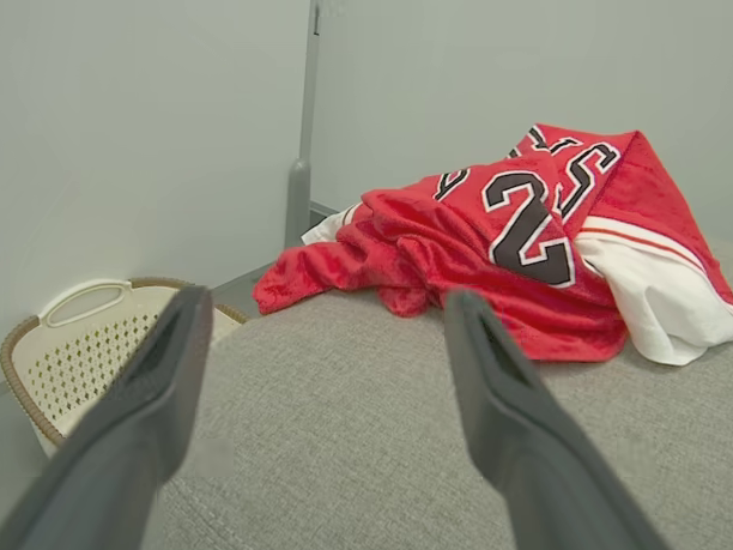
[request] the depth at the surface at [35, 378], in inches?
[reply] Maybe 24.7 inches.
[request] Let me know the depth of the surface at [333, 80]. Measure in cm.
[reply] Somewhere near 104.8 centimetres.
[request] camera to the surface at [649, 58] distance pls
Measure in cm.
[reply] Close to 78.4 centimetres.
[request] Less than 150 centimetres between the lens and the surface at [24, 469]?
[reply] Yep.
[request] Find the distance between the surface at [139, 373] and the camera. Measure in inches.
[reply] Somewhere near 3.3 inches.
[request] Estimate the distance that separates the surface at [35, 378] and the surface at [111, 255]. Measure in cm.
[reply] Best guess: 16.9 centimetres.
